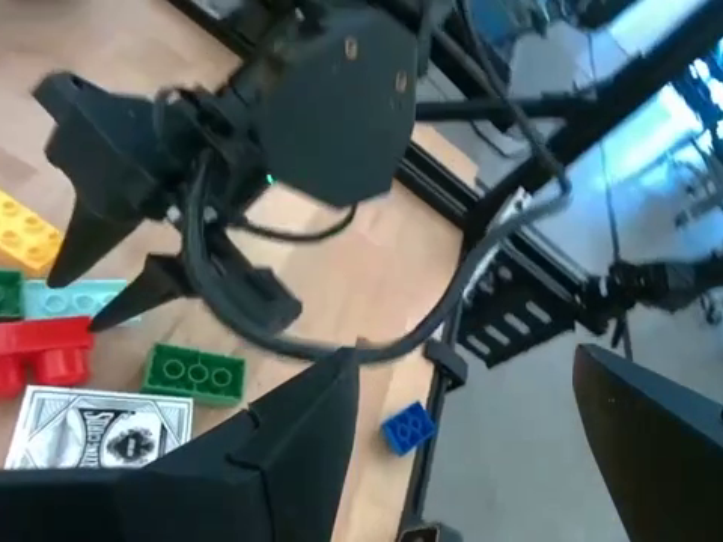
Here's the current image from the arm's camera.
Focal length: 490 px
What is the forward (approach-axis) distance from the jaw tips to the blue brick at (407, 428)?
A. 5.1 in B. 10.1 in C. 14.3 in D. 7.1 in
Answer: B.
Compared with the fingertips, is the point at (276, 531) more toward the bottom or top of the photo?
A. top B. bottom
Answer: B.
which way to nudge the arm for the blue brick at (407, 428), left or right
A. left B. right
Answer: A.
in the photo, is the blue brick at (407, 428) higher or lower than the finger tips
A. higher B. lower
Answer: B.
